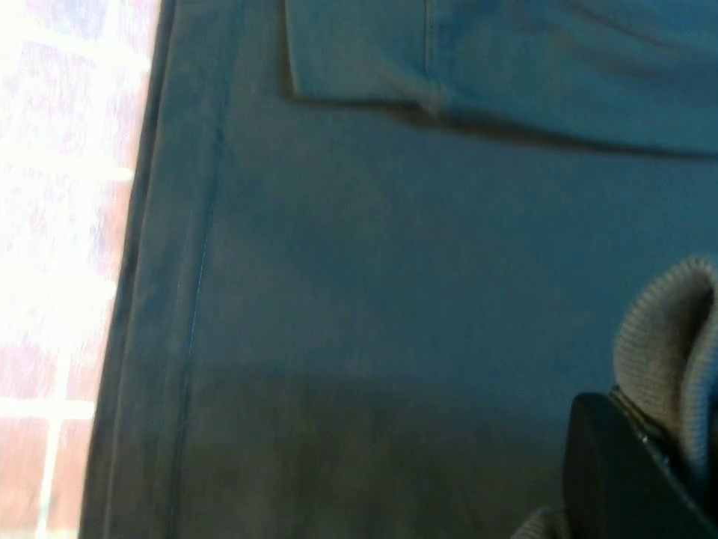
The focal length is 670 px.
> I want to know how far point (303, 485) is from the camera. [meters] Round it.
0.23 m
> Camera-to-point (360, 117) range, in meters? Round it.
0.25 m
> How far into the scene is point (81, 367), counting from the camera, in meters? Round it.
0.22 m
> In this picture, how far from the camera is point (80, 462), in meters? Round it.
0.22 m
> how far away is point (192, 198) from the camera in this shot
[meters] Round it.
0.23 m
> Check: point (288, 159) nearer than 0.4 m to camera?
yep
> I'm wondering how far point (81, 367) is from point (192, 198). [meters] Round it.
0.07 m
